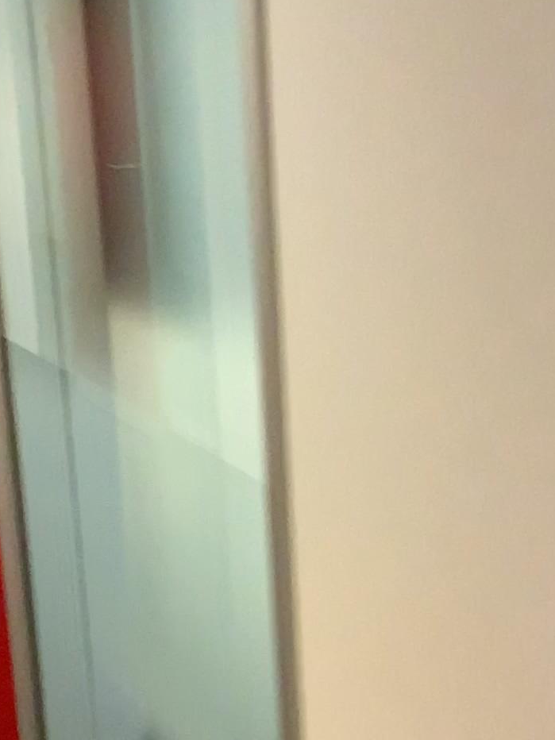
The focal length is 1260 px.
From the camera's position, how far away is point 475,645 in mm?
471

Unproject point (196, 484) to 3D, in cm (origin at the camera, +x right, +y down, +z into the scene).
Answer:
(-6, 9, 98)

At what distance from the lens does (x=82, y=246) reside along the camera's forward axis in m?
0.97

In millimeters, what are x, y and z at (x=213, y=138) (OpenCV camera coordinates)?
(-44, -160, 874)

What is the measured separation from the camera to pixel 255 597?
95cm

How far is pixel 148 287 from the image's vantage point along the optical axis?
98 cm

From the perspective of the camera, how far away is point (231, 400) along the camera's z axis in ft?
2.94

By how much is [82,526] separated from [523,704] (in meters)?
0.62

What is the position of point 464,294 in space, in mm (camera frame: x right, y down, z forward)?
(65, -27, 447)

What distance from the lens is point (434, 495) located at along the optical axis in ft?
1.58

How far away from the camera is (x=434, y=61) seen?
440mm

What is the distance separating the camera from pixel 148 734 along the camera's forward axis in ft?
3.49

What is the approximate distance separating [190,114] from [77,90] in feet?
0.36

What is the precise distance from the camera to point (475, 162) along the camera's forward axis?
1.41 feet
